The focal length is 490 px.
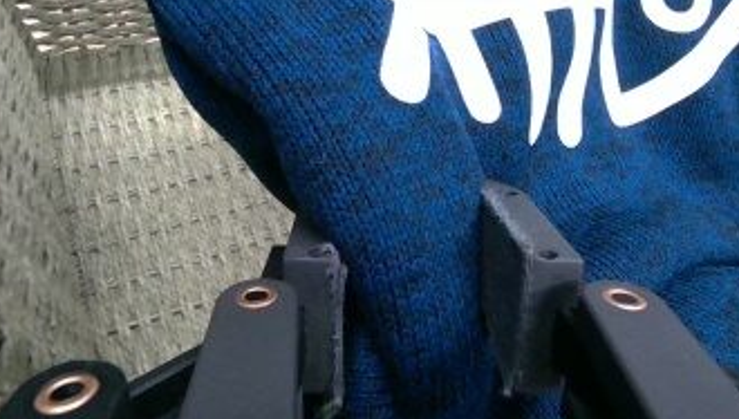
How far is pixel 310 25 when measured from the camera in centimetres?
8.3

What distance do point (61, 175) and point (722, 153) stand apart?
31.4 centimetres

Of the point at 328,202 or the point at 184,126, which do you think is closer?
the point at 328,202

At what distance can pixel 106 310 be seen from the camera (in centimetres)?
25.0

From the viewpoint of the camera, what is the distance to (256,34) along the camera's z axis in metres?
0.081

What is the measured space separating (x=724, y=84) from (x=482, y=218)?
9.9 cm

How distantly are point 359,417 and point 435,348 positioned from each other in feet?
0.059

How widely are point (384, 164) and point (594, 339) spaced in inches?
1.61

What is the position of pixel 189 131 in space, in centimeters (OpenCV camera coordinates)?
(-11.6, -5.1, 31.0)

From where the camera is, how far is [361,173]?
0.082 meters

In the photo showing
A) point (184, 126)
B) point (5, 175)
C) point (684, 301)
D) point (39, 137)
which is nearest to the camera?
point (684, 301)

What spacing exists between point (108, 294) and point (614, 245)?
24.1 cm

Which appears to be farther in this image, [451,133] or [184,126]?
[184,126]

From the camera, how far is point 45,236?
0.684 ft

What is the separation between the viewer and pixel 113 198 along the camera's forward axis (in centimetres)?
27.9

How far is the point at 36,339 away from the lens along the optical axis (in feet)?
0.545

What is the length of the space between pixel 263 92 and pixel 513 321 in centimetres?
5.5

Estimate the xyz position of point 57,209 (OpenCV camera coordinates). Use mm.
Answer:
(-161, 0, 249)

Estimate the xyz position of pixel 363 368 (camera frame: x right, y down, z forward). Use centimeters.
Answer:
(-0.1, 2.8, 8.7)

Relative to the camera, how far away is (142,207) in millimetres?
280

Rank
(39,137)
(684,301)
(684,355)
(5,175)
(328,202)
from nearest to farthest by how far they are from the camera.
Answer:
(684,355)
(328,202)
(684,301)
(5,175)
(39,137)

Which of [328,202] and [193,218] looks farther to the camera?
[193,218]

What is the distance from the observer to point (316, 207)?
0.274 feet
